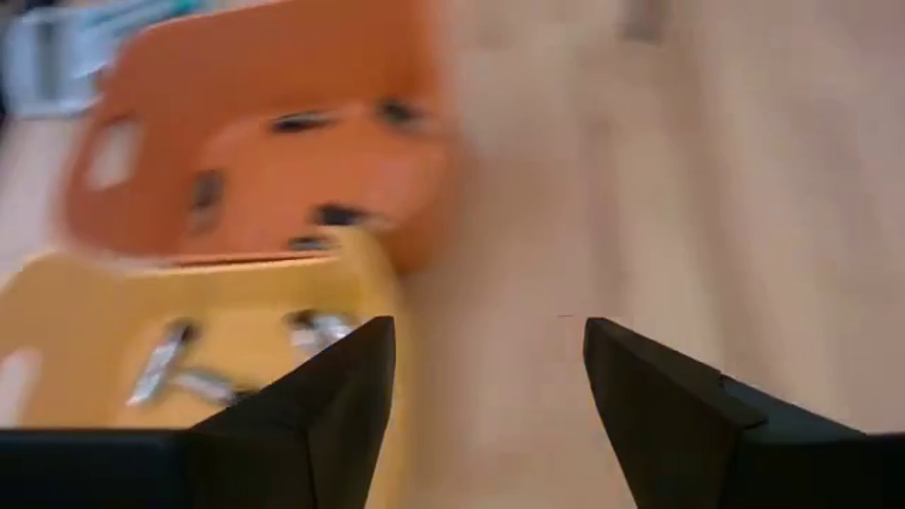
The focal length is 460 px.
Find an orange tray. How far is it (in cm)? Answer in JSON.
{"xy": [241, 167], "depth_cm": 31.2}
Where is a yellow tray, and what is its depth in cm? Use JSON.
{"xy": [86, 316], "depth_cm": 24.1}
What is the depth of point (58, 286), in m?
0.227
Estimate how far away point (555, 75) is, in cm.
28.4
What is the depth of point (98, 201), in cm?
24.0
